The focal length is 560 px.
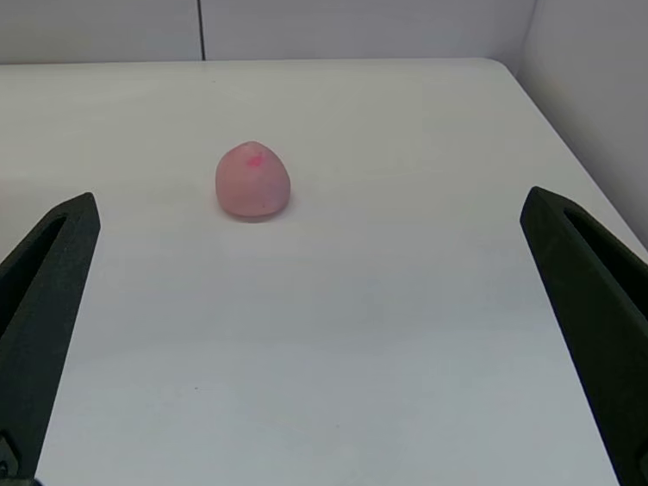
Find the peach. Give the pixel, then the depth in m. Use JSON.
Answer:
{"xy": [253, 180], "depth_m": 0.399}

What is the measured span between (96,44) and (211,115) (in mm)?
213

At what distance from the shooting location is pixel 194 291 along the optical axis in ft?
1.20

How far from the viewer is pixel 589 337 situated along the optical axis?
104 mm

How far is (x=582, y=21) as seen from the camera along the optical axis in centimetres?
57.5

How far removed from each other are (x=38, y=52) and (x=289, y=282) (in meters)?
0.50

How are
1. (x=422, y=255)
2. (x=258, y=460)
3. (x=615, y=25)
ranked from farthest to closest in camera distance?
1. (x=615, y=25)
2. (x=422, y=255)
3. (x=258, y=460)

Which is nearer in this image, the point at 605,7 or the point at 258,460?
the point at 258,460

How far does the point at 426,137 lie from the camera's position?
0.54 m

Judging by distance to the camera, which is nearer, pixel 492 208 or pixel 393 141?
pixel 492 208

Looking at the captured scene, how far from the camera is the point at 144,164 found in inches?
19.11

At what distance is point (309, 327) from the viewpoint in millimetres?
348

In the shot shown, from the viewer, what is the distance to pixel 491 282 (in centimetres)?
39.0

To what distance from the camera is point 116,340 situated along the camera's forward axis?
1.081 feet

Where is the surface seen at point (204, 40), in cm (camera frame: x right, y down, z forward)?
(-14.5, -24.5, 65.4)

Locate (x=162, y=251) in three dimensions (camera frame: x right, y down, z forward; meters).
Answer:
(-0.119, 0.006, 0.396)

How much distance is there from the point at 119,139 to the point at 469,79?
1.291 feet

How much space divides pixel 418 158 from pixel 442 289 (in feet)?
0.55
